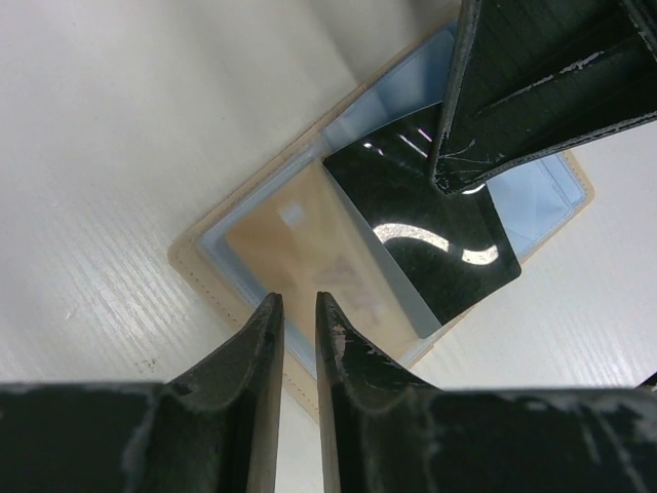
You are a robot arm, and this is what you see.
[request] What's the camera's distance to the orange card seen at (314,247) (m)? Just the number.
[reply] 0.174
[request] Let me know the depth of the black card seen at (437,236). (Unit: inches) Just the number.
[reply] 7.2
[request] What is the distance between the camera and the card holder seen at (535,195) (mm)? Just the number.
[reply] 195
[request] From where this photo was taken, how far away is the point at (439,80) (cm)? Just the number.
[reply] 17.6
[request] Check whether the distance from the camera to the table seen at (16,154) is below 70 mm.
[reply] No
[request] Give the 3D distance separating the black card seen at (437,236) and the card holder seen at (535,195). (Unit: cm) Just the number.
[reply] 4.9
